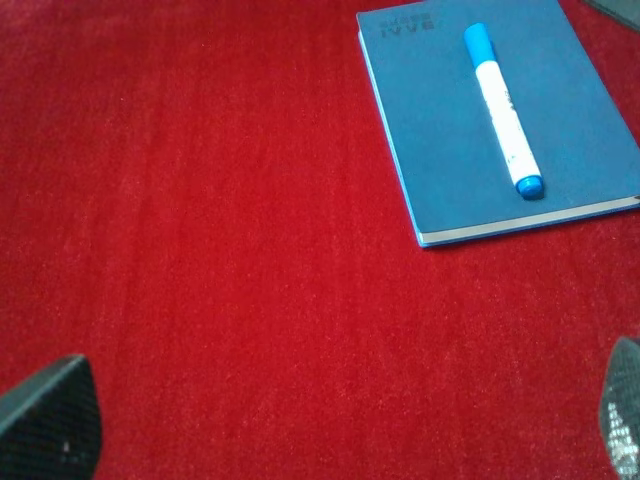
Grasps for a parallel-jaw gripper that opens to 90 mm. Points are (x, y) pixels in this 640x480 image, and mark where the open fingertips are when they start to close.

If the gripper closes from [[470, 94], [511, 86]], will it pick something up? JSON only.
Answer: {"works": true}

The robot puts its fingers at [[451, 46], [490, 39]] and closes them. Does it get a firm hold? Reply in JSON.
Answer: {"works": false, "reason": "off_balance"}

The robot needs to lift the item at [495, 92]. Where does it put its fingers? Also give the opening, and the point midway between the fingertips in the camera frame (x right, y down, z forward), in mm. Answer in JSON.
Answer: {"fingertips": [[470, 112], [525, 104]], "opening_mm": 37, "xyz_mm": [117, -92, 414]}

